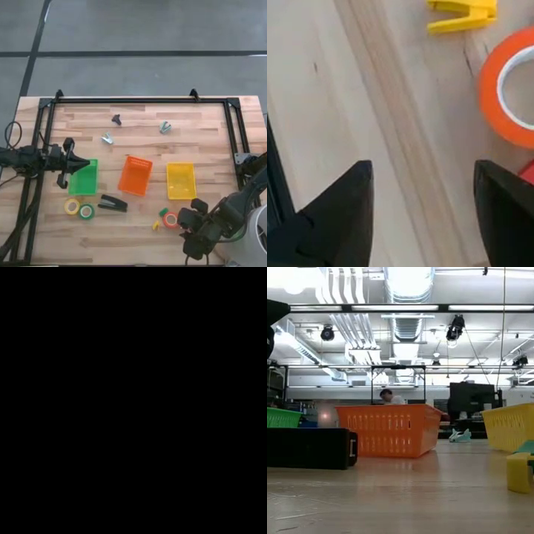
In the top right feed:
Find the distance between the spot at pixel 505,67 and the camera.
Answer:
19.6cm
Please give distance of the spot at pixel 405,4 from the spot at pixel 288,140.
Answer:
11.3cm
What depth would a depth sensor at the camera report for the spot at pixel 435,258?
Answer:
22.6cm
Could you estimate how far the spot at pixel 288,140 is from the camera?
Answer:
25.0cm
